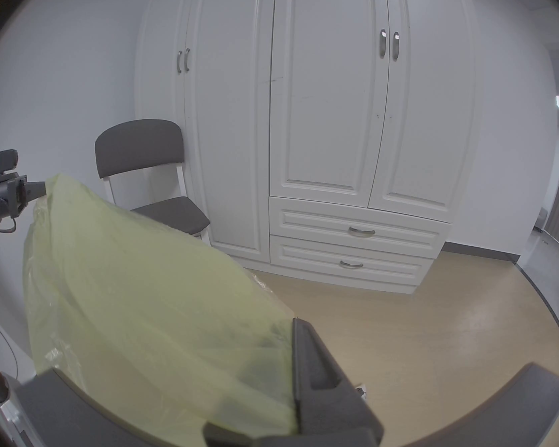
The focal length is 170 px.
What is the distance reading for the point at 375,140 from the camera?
1.697 feet

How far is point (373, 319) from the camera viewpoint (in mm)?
654

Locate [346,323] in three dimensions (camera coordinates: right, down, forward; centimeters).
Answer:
(28.8, 43.0, 65.0)

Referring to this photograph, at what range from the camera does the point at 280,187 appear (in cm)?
69.0

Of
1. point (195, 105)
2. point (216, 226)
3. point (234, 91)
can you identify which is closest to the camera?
point (234, 91)

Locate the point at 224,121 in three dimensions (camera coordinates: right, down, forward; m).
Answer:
(-0.220, -0.406, 0.626)

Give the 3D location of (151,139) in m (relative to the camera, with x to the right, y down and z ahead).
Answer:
(-0.540, -0.358, 0.599)

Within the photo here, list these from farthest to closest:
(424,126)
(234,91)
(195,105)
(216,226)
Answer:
(216,226), (195,105), (234,91), (424,126)

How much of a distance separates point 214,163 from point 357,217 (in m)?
0.642

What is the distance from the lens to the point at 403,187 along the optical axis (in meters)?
0.552

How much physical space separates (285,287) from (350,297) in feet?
1.096

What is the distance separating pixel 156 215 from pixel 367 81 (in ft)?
2.850

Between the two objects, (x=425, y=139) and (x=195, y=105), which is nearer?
(x=425, y=139)

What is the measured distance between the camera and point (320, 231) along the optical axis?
28.55 inches

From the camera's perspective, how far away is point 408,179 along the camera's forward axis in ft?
1.754

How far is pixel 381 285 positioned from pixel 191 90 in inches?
50.01

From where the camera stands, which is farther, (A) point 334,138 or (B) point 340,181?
(B) point 340,181

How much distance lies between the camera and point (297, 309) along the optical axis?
72.4 centimetres

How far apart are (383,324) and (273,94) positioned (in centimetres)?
102.6

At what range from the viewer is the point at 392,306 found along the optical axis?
27.72 inches

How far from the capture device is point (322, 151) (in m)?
0.588

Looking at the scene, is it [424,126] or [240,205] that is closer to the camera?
[424,126]

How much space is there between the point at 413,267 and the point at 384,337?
35.2 centimetres
